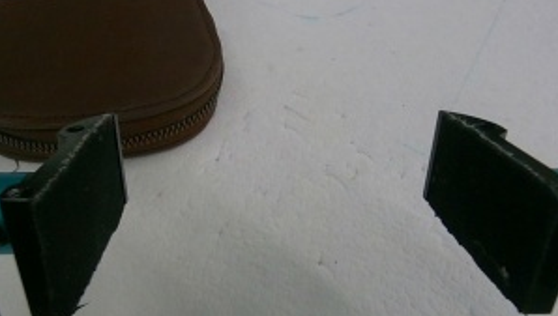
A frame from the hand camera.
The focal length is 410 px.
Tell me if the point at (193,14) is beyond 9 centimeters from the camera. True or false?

True

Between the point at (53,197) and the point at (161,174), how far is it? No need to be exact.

9 centimeters

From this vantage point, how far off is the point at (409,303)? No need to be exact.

14 centimeters

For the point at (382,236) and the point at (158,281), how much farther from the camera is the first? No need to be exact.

2 centimeters

